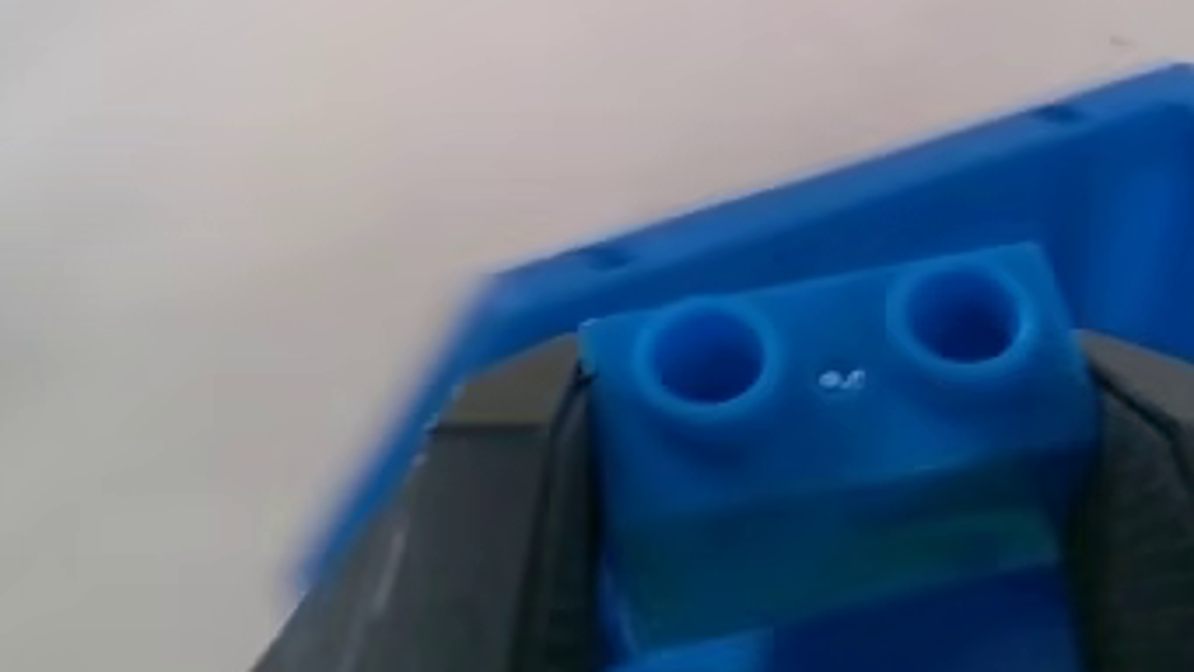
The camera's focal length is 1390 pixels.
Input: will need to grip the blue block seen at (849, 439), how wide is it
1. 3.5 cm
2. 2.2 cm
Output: 2
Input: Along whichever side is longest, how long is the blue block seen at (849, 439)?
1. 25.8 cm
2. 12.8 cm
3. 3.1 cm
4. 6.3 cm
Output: 3
